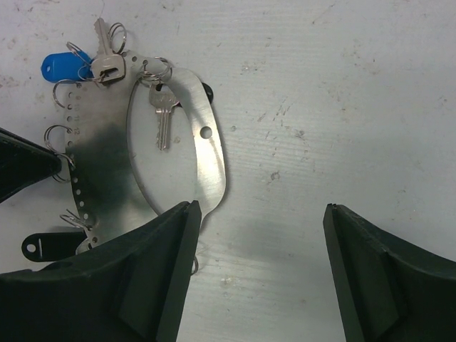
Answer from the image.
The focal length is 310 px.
Question: gripper aperture needed for the blue tag, in centimetres?
Answer: 2

Question: how far away is the silver key seen at (108, 68) from the camera in this shot
(in centimetres)
Answer: 24

